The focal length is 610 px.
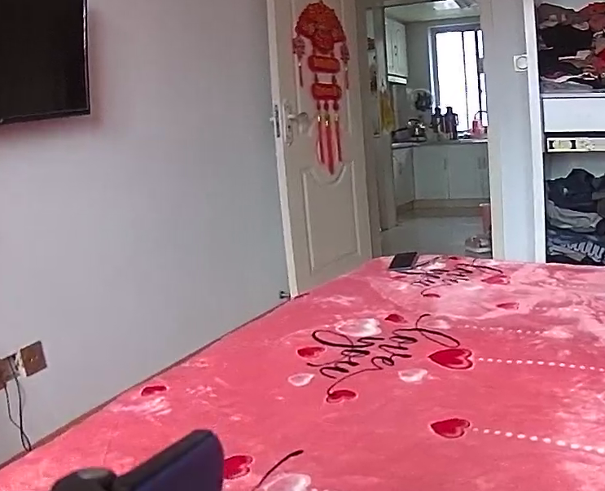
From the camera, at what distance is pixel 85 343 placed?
191.7 centimetres

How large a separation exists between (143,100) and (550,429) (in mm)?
1853

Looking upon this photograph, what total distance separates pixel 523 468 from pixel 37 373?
155.6 cm

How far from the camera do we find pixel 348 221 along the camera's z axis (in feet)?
10.687

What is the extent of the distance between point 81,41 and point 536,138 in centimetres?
179.6

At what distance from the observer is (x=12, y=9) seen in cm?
152.8

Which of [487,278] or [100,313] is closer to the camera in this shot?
[487,278]

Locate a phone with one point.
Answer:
(403, 261)

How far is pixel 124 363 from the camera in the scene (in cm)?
206.2

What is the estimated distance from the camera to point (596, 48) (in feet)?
7.778

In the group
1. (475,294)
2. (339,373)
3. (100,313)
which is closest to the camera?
(339,373)

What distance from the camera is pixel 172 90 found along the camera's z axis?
2.264 metres

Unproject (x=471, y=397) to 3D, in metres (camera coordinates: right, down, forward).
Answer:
(0.236, 0.217, 0.826)

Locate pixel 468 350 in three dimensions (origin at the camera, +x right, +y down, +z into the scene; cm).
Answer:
(28.0, 17.8, 100.1)

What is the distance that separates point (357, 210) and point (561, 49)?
1.391m

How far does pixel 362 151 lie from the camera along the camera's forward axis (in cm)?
334.2

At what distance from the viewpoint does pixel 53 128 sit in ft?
5.904

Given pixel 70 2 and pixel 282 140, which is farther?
pixel 282 140
